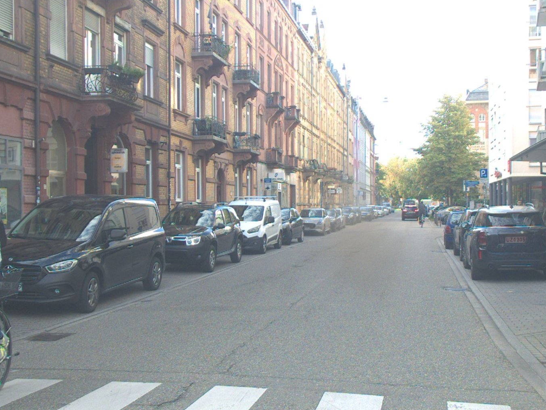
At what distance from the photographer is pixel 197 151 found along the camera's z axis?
29.4 meters

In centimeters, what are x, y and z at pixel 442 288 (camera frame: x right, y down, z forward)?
(343, 160, 1308)

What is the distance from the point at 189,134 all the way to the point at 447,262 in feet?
46.8

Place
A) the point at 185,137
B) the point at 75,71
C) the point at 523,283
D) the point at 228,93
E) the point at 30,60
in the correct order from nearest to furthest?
1. the point at 523,283
2. the point at 30,60
3. the point at 75,71
4. the point at 185,137
5. the point at 228,93

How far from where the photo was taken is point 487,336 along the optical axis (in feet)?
26.1

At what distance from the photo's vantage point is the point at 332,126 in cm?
7742

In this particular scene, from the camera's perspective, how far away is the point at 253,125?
3981cm

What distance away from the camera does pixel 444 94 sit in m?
67.4

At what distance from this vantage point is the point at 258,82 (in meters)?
37.4

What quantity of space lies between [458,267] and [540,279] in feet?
11.8

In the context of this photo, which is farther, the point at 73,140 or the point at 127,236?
the point at 73,140

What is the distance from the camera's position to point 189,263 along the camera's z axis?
53.2 ft

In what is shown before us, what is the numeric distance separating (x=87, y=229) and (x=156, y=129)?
13305 mm

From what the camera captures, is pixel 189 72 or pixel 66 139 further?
pixel 189 72

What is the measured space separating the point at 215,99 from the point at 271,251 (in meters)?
12.6

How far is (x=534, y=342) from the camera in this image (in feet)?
24.6

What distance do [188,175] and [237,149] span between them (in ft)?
24.0

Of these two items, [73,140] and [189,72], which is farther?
[189,72]

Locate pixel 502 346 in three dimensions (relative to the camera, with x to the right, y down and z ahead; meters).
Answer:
(2.64, 1.55, 7.44)

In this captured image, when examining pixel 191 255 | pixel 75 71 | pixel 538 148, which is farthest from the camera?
pixel 538 148

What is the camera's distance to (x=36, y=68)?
1731 centimetres

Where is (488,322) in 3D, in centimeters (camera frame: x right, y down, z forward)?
(302, 157, 908)

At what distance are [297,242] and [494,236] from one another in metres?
15.6
